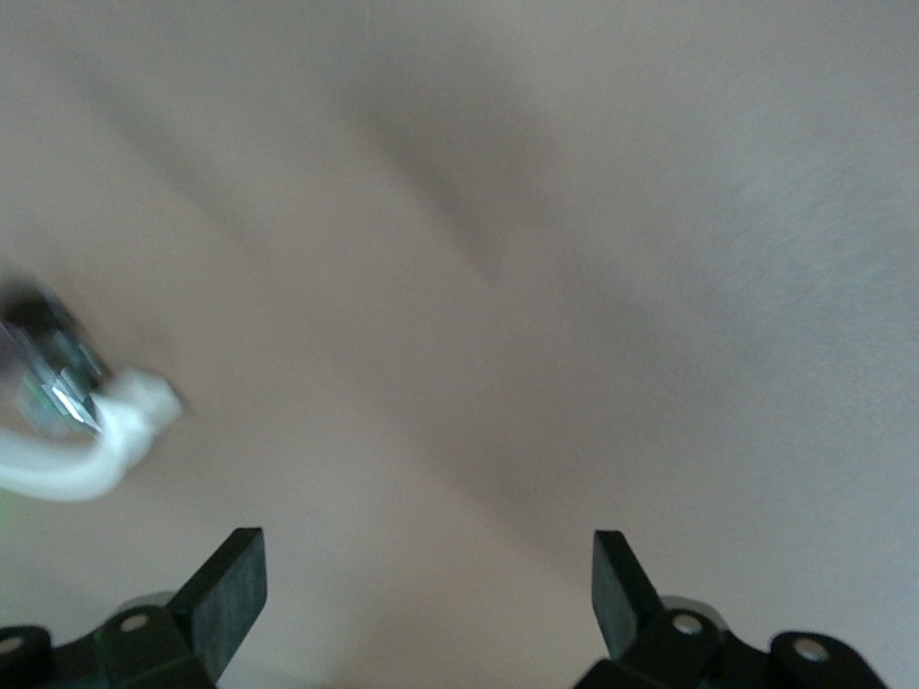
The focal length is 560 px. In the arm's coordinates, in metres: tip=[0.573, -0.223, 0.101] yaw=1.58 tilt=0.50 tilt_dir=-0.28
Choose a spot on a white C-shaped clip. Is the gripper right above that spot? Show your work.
White C-shaped clip: pixel (138, 402)
Going straight down, the gripper lands at: (476, 363)
Gap right in the picture ≈ -0.172 m
Gap up in the picture ≈ -0.029 m
Picture right, in the arm's axes = (cos(yaw), sin(yaw)) = (cos(1.58), sin(1.58)) = (-0.009, 1.000)
Picture up, in the arm's axes = (-sin(yaw), cos(yaw)) = (-1.000, -0.009)
Move = gap right × picture right + gap up × picture up = -0.172 × (-0.009, 1.000) + (-0.029) × (-1.000, -0.009) = (0.031, -0.172) m
New position = tip + move = (0.573, -0.223) + (0.031, -0.172) = (0.604, -0.395) m
Length of the move = √(0.031² + (-0.172)²) = 0.175 m
Lined up (within 0.02 m)? 0.175 ≥ 0.02, so no
